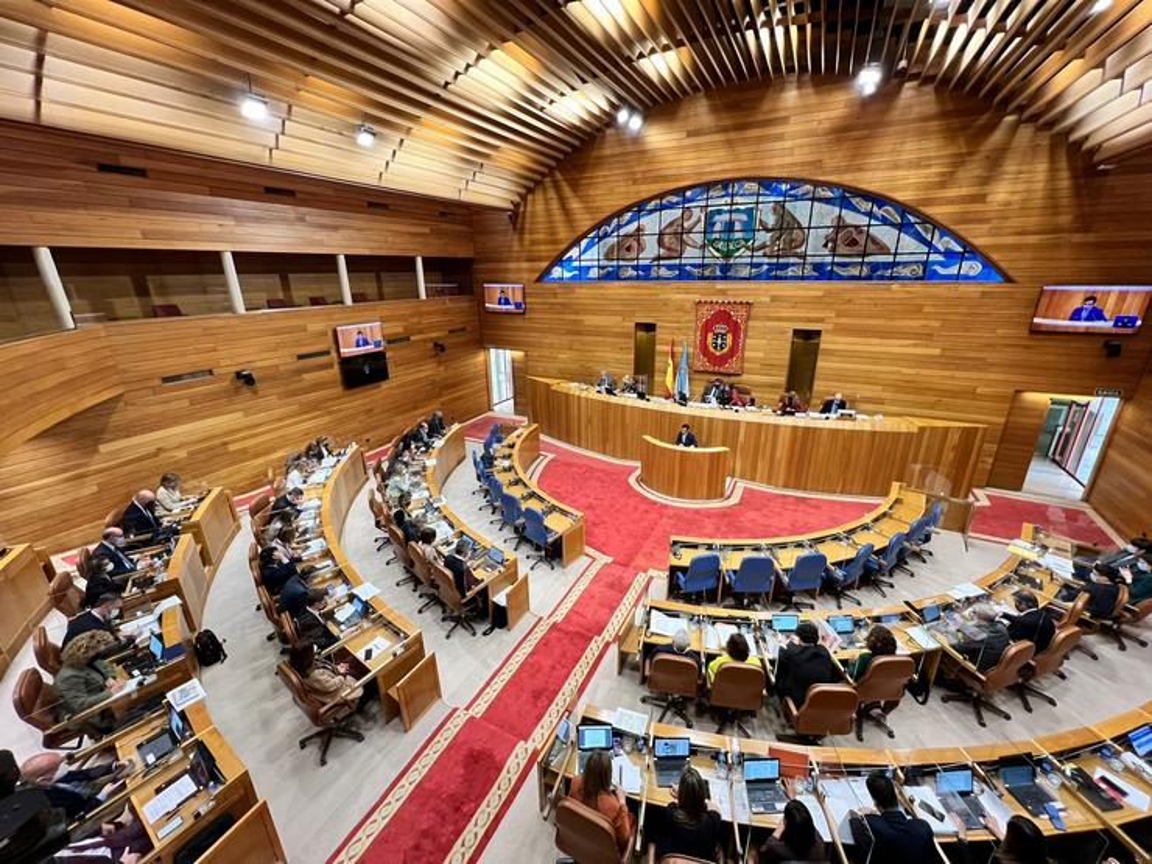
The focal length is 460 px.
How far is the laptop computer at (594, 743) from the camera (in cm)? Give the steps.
Edges: (582, 724), (582, 771)
Real span ~ 34.8 cm
Apparent span = 771 - 724 = 47 px
Distance = focal length * real span / apparent span = 460 * 34.8 / 47 = 340.6 cm
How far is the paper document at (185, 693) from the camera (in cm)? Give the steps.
Edges: (169, 704), (202, 686)
Real span ~ 31.1 cm
Apparent span = sqrt((202 - 169)**2 + (704 - 686)**2) = 38 px
Distance = focal length * real span / apparent span = 460 * 31.1 / 38 = 376.5 cm
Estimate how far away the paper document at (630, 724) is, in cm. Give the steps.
Edges: (611, 717), (648, 727)
Real span ~ 29.5 cm
Apparent span = sqrt((648 - 611)**2 + (727 - 717)**2) = 38 px
Distance = focal length * real span / apparent span = 460 * 29.5 / 38 = 357.1 cm
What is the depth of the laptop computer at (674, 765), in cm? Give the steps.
Edges: (672, 737), (672, 785)
Real span ~ 35.0 cm
Apparent span = 785 - 737 = 48 px
Distance = focal length * real span / apparent span = 460 * 35.0 / 48 = 335.4 cm
